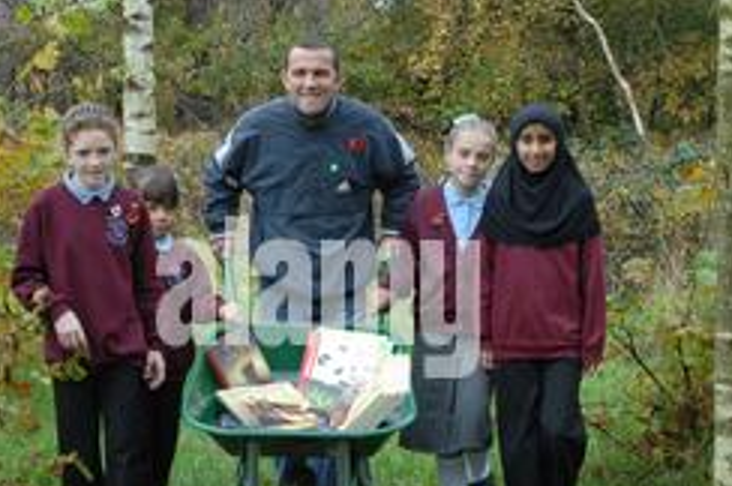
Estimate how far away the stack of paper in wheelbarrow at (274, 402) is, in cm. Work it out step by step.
Edge pixels: (222, 404), (311, 404)
Actual size: about 32.7 cm
Apparent size = 311 - 222 = 89 px
Focal length: about 1450 px
Depth = focal length * actual size / apparent size = 1450 * 32.7 / 89 = 532.8 cm
